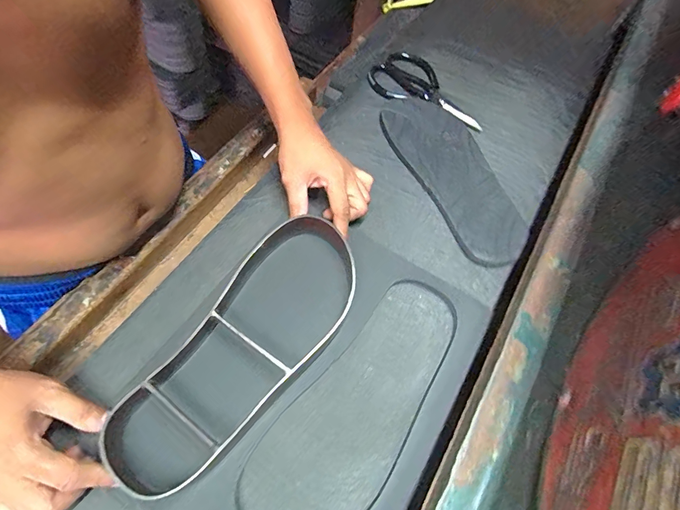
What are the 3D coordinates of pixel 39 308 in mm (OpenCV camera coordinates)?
(-346, 61, 423)

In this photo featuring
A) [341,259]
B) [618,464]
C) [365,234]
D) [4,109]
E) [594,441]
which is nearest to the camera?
[618,464]

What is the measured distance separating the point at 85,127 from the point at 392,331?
1.103 ft

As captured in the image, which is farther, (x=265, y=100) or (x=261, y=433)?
(x=265, y=100)

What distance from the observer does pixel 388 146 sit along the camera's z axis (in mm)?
530

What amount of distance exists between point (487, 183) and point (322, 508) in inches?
16.53

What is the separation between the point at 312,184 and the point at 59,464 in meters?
0.340

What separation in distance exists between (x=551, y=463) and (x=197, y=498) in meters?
0.277

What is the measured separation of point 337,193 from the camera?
0.421 metres

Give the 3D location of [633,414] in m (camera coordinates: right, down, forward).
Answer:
(0.142, 0.077, 0.184)

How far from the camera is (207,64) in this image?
161.1 cm

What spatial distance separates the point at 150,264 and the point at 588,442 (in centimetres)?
47.3

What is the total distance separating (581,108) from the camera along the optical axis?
58.7 centimetres

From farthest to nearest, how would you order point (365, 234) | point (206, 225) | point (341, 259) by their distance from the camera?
1. point (206, 225)
2. point (365, 234)
3. point (341, 259)

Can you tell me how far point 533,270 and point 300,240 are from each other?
23.3 cm

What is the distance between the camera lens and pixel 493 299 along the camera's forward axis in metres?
0.428

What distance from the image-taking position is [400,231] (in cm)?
46.9

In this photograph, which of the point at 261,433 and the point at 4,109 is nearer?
the point at 4,109

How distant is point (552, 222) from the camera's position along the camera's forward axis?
1.261ft

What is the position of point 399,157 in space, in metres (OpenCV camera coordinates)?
(0.082, -0.135, 0.522)

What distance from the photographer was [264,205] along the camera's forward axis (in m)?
0.470

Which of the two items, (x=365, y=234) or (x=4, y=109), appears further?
(x=365, y=234)

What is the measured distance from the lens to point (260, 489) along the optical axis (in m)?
0.330
